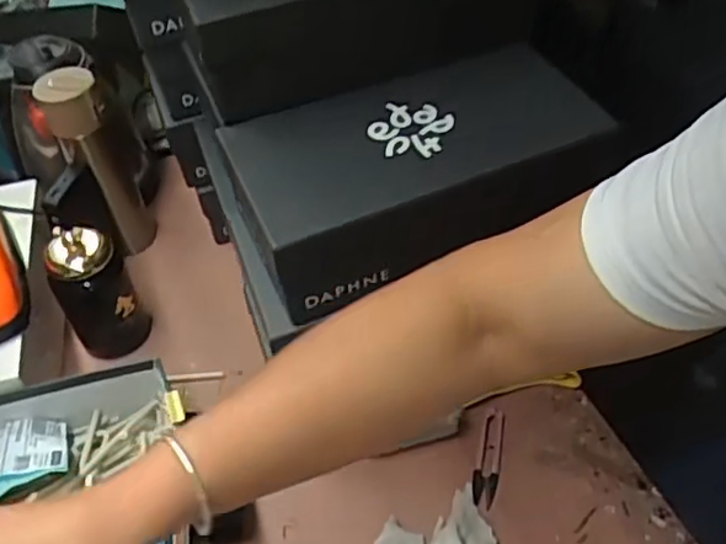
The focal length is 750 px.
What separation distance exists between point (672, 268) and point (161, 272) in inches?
27.55

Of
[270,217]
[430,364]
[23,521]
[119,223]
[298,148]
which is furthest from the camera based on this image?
[119,223]

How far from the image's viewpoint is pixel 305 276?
1.882 feet

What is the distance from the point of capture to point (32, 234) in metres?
0.84

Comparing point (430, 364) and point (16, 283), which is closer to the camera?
point (430, 364)

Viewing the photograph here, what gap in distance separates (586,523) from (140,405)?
44.3 cm

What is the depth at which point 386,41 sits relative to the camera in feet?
2.20

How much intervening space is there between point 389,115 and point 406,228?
10.8 centimetres

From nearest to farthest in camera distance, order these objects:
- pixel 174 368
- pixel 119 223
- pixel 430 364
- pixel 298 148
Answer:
1. pixel 430 364
2. pixel 298 148
3. pixel 174 368
4. pixel 119 223

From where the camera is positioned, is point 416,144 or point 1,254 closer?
point 416,144

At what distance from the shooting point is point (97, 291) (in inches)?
30.08

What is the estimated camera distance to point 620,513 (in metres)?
0.68

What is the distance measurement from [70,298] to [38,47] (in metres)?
0.31

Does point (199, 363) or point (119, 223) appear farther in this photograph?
point (119, 223)

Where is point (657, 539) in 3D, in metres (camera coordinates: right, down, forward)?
(0.260, 0.236, 0.658)

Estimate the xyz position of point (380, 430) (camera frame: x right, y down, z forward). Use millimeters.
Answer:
(10, 86, 406)

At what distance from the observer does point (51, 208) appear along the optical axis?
0.79 m

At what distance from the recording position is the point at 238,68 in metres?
0.61

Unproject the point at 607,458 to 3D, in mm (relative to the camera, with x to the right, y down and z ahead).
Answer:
(233, 177, 712)

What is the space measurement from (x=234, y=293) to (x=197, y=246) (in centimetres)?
10.4

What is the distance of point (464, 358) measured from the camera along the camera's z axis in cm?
40.2

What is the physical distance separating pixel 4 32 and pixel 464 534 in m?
0.87

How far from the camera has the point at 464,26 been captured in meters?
0.72
